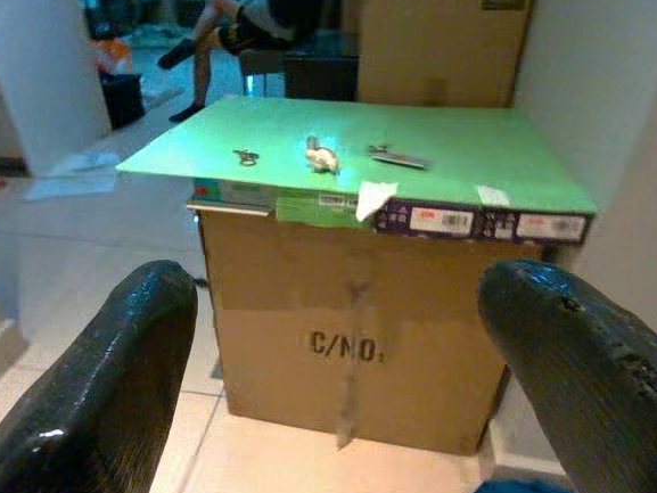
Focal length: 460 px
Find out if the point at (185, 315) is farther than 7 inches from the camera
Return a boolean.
False
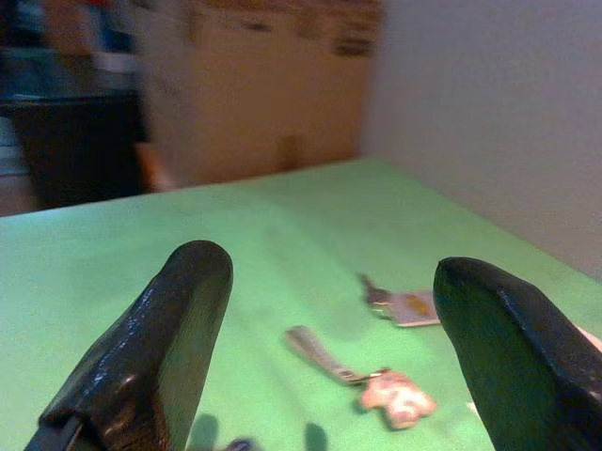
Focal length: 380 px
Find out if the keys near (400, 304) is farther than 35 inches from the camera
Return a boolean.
False
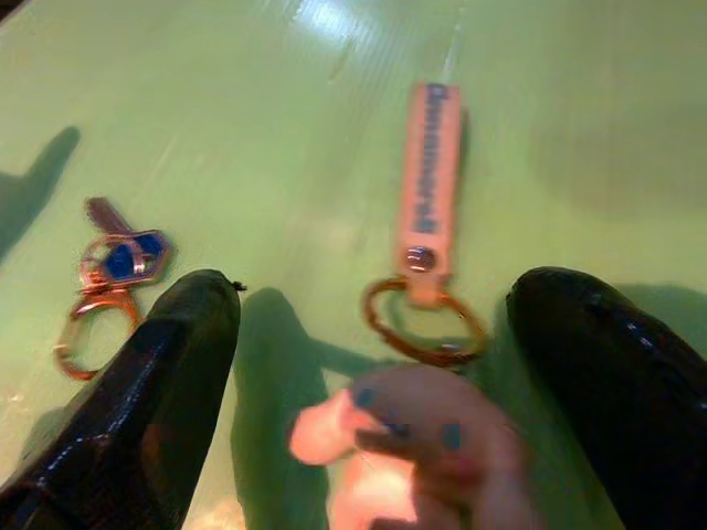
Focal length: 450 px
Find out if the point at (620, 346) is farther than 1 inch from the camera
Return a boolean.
True
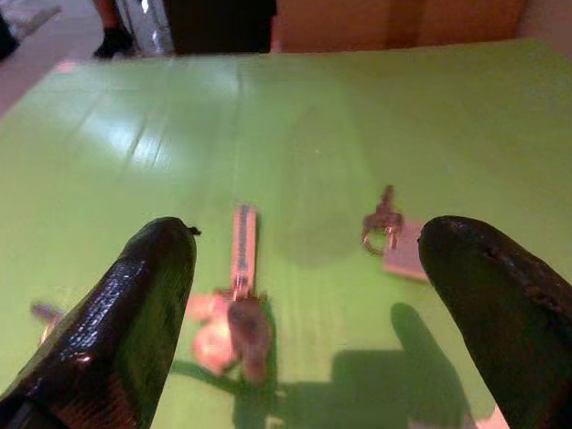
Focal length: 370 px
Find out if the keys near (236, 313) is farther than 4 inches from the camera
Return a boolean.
True
